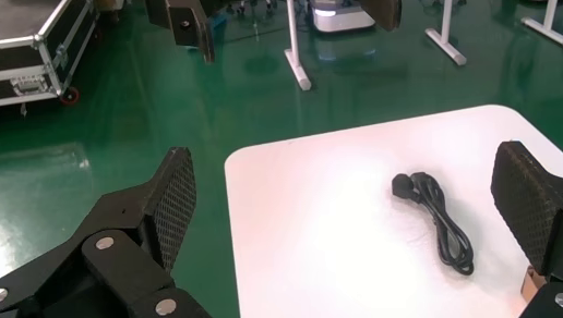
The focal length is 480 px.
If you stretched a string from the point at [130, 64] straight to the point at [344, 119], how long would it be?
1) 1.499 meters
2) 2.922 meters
1
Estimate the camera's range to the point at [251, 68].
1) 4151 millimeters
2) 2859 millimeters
2
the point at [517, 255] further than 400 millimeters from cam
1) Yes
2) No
1
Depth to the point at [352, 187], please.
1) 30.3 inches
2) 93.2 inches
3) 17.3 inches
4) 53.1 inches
1
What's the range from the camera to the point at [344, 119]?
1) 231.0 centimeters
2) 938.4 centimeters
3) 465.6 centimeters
1
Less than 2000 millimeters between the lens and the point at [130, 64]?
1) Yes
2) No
2
